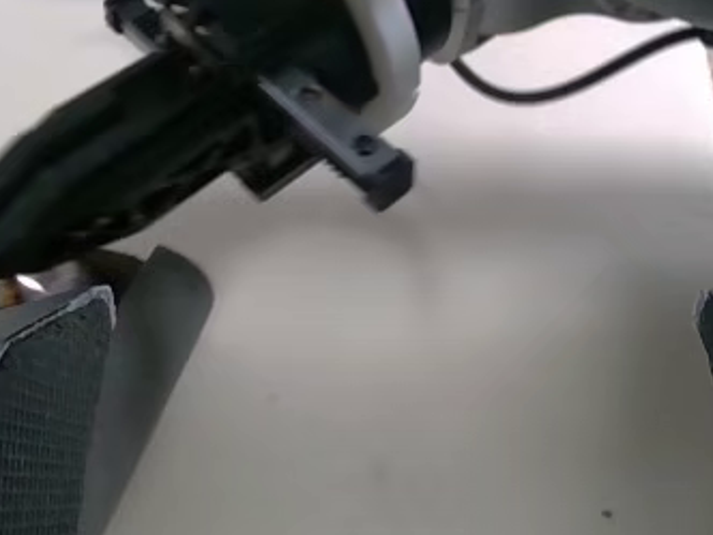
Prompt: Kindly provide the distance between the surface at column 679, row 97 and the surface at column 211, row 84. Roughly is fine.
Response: 31 centimeters

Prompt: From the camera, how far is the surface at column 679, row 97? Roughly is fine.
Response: 45 centimeters

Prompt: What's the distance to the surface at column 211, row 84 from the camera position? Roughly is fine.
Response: 21 centimeters

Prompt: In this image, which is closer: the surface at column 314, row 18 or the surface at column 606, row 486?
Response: the surface at column 314, row 18

